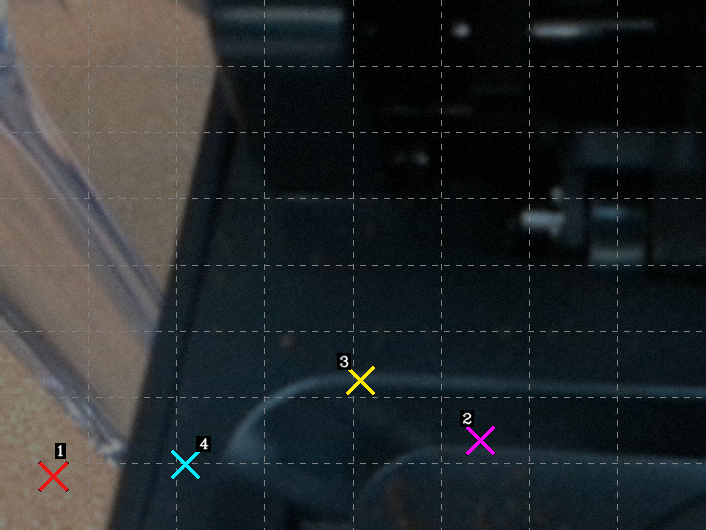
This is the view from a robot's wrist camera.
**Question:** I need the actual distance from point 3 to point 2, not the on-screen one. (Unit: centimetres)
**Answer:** Point 2 lies at a distance from point 3 of about 1.2 centimetres.

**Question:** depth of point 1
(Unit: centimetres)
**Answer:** Point 1 appears at a camera distance of 40.0 centimetres.

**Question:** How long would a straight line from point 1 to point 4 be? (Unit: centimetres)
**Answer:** Point 1 and point 4 sit about 31.9 centimetres from each other.

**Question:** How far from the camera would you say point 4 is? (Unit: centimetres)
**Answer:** Point 4 sits 9.6 centimetres from the camera.

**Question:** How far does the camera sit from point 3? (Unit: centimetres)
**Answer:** From where the picture was taken, point 3 is about 9.7 centimetres away.

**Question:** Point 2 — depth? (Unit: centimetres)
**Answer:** In camera coordinates, point 2 has a depth of 10.0 centimetres.

